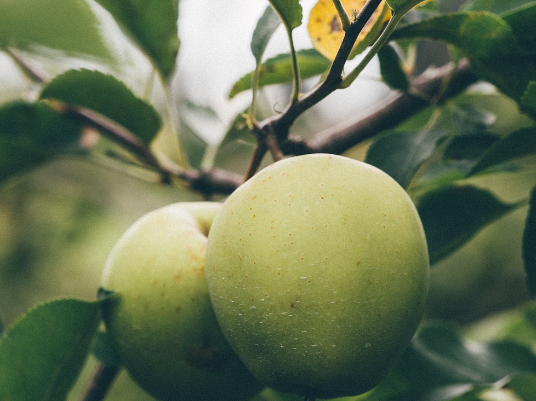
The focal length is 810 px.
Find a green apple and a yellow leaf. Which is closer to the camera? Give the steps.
Green apple: at (318, 273), depth ≈ 21.8 cm
Yellow leaf: at (353, 5), depth ≈ 26.0 cm
Compare the depths: 21.8 < 26.0
Closer to the camera: green apple
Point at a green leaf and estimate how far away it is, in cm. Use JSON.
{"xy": [37, 372], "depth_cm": 26.3}
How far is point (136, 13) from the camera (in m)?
0.281
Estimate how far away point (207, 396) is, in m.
0.265
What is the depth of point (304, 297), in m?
0.219
